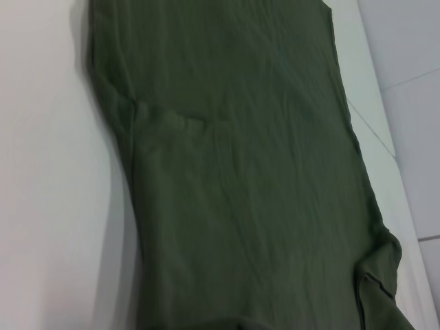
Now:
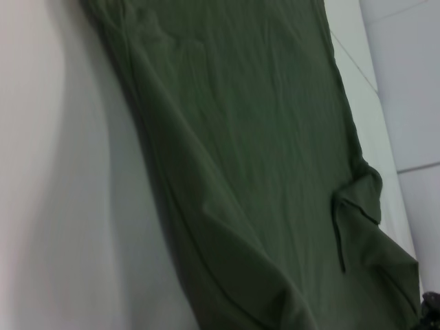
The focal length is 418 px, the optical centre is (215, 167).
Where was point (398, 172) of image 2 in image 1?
[419, 240]
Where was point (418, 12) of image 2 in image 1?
[433, 80]
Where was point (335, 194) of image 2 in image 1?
[357, 265]
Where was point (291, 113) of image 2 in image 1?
[310, 182]
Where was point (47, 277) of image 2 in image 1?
out of view
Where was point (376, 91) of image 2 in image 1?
[393, 156]
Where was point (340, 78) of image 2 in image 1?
[358, 145]
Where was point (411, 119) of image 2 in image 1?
[430, 185]
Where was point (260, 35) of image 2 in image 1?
[280, 106]
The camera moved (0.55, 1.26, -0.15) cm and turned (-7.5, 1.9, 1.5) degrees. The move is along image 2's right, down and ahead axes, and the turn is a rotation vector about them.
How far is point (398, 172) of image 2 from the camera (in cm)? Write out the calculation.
Same point in image 1: (419, 240)
Lens distortion: small
Without the rotation = (419, 240) rotated by (7.5, -1.9, -1.5) degrees = (401, 179)
Parallax in y = 179 - 172 = 7 px, too small to triangulate
Depth by eye ≈ 95.1 cm
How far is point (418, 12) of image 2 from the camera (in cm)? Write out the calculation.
Same point in image 1: (433, 80)
Lens distortion: small
Without the rotation = (433, 80) rotated by (7.5, -1.9, -1.5) degrees = (420, 17)
Parallax in y = 17 - 12 = 5 px, too small to triangulate
Depth by eye ≈ 97.8 cm
